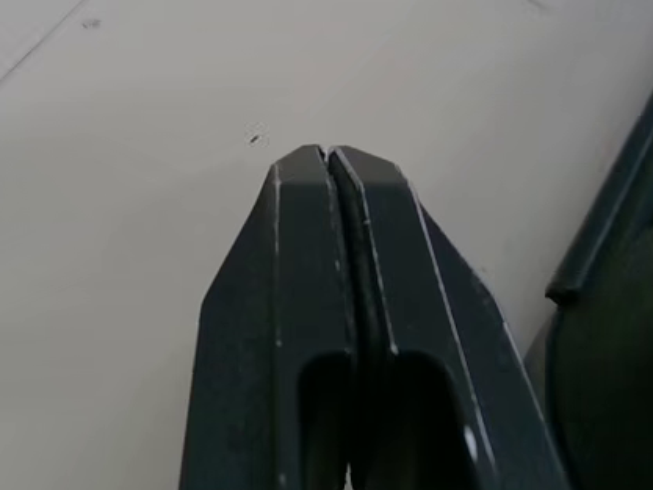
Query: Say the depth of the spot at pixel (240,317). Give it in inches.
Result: 2.4 inches
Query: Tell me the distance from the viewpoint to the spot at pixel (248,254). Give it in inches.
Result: 2.6 inches
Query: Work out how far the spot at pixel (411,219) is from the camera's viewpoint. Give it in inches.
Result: 2.7 inches
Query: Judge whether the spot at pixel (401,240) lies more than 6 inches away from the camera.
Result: nope
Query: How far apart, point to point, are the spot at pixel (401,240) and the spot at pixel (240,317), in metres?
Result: 0.019 metres
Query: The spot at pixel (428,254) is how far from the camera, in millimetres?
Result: 67 millimetres
